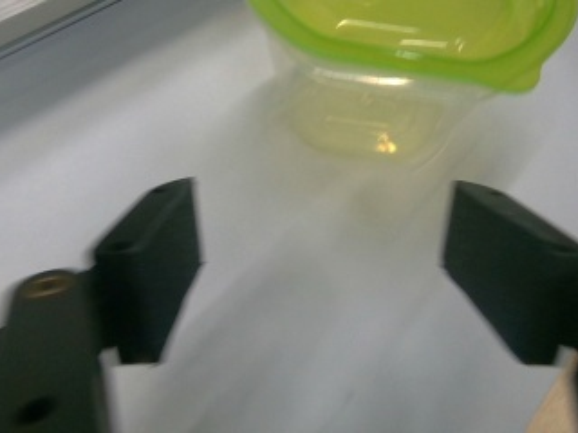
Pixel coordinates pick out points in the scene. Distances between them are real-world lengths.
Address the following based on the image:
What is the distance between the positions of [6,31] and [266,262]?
0.501 feet

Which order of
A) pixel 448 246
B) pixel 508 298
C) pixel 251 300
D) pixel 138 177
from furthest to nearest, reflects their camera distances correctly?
pixel 138 177 → pixel 251 300 → pixel 448 246 → pixel 508 298

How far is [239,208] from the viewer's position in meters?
0.15

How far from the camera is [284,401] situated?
0.12 metres

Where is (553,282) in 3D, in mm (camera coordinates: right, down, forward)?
(49, 12, 72)

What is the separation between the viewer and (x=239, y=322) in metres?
0.13

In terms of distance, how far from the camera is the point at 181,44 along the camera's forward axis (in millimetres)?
189

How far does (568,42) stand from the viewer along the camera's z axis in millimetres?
202

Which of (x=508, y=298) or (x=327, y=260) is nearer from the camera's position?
(x=508, y=298)

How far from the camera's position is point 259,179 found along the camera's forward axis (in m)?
0.16

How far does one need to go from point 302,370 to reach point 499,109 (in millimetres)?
146

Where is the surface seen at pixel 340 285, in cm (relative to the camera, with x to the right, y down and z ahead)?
(1.8, 2.4, 13.7)

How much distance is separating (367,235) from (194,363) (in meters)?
0.07

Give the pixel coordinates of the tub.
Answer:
(382, 82)

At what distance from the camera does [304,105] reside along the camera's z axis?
0.17 m

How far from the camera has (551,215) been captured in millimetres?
154

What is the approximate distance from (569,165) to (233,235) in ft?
0.48

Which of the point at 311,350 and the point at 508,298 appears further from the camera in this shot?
the point at 311,350
